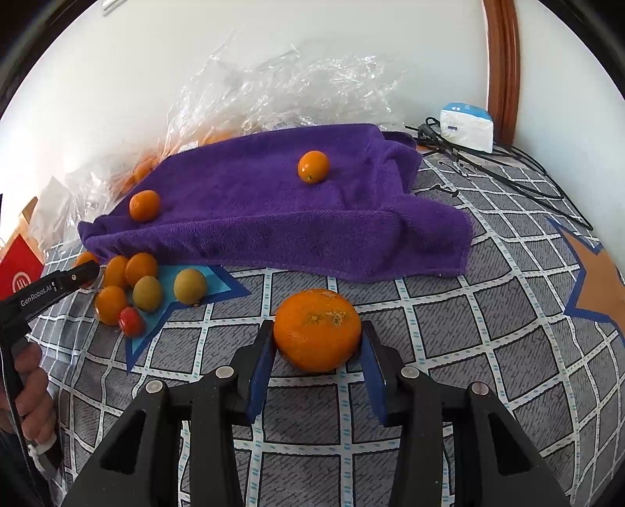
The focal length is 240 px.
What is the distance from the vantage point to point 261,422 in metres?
0.099

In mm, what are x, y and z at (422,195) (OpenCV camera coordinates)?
(99, -66, 203)

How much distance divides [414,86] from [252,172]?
0.374 m

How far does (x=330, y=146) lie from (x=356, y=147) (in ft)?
0.112

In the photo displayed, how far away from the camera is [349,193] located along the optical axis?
0.696 feet

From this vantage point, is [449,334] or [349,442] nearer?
[349,442]

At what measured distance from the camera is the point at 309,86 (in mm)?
312

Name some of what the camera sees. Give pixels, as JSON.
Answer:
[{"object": "red box", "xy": [20, 271]}, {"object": "orange star", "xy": [598, 285]}]

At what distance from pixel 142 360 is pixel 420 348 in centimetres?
17.8

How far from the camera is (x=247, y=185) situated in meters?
0.254

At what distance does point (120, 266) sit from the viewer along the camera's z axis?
164 millimetres

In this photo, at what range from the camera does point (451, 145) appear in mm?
294

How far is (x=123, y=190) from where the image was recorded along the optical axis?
1.060 feet

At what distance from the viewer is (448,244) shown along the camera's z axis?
0.136m

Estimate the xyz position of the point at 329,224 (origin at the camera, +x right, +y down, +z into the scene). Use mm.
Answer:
(7, -24, 142)

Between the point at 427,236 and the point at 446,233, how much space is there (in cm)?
1.4

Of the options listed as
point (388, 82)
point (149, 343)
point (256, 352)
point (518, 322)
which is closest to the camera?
point (256, 352)
